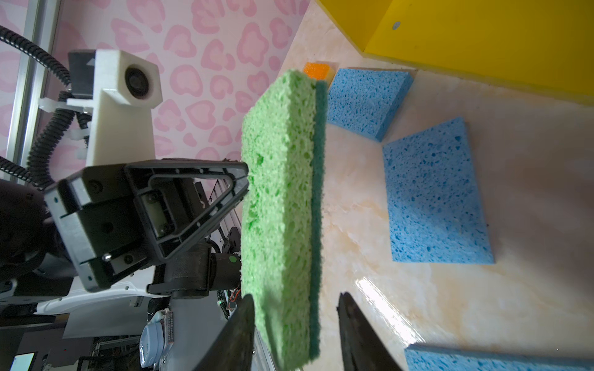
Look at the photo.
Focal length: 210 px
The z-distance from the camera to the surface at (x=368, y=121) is 10.2 inches.
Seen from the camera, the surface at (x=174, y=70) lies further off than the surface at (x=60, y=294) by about 11.5 inches.
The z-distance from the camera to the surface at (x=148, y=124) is 6.6 inches.
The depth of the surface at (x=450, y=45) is 8.2 inches.
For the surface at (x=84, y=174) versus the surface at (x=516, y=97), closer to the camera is the surface at (x=84, y=174).
